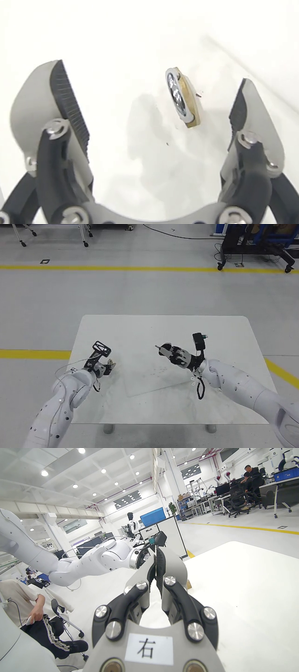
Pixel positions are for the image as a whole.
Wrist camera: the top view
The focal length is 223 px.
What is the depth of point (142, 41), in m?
0.21
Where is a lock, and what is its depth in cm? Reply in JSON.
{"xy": [183, 104], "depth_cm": 16.6}
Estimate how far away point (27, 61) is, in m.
0.24
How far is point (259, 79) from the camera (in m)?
0.17
